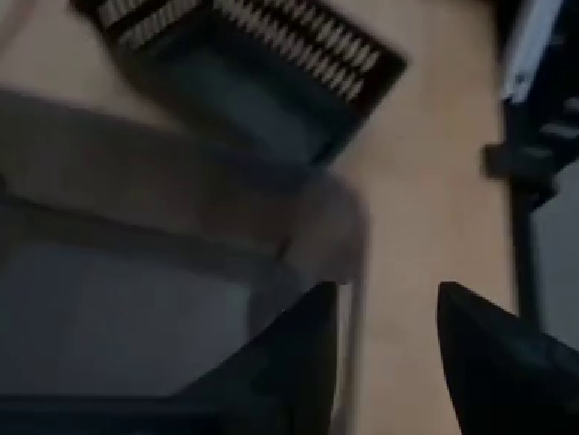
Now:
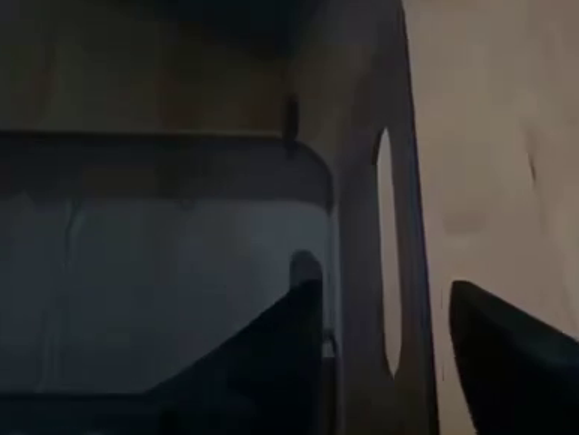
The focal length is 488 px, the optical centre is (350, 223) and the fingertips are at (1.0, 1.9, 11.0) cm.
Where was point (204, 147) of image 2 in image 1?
[220, 251]
